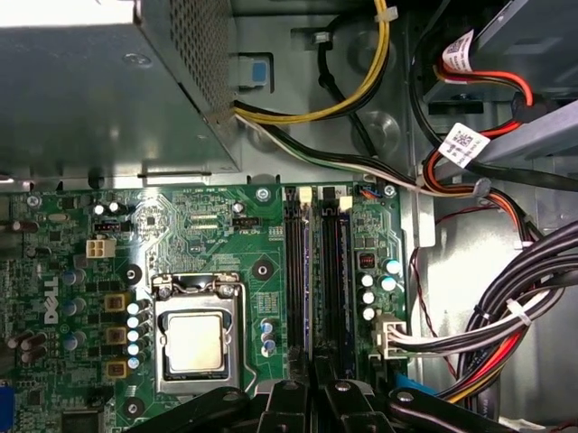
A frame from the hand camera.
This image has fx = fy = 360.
The direct distance between the surface at [184, 213] and the processor socket at [194, 343] works out to 7.3 cm.
The distance between the lens and the processor socket at [194, 343] is 19.6 cm.
The surface at [271, 155] is at a depth of 21.8 cm.
The surface at [271, 155] and the surface at [508, 370] sit about 19.9 cm from each other.
The range from the camera to the surface at [312, 53] is 22.2 cm.
The surface at [367, 257] lies at roughly 19.8 cm from the camera.
